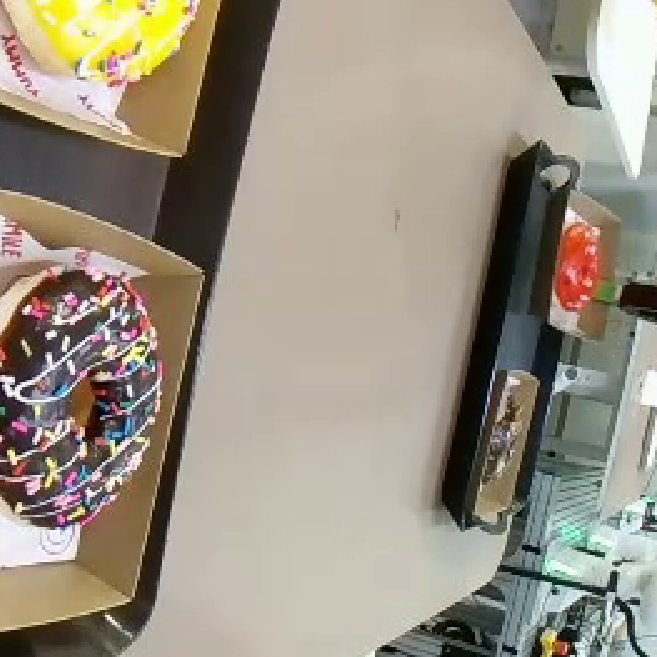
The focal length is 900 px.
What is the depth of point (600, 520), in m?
2.686
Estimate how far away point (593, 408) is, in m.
2.898
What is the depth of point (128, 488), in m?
0.368
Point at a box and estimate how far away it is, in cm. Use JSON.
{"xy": [1, 598], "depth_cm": 31.1}
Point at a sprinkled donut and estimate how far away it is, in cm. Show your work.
Pixel: (61, 373)
Edges: (23, 521), (86, 269)
Span in pixels = √((86 − 23)² + (521 − 269)²) = 260 px
True span ≈ 9.0 cm
Distance = focal length × true span / span in pixels = 900 × 9.0 / 260 = 31.2 cm
